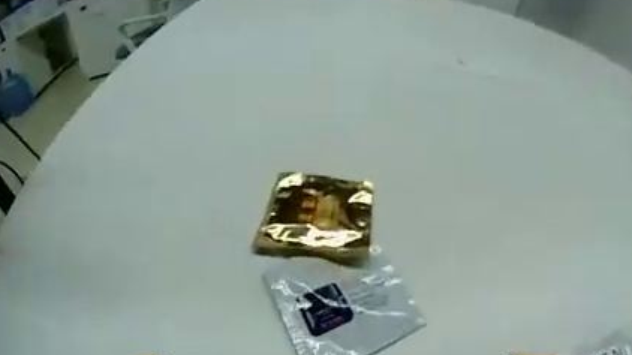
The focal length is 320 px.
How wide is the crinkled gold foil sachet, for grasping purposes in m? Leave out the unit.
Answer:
0.064
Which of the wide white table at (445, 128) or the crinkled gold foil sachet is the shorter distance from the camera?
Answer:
crinkled gold foil sachet
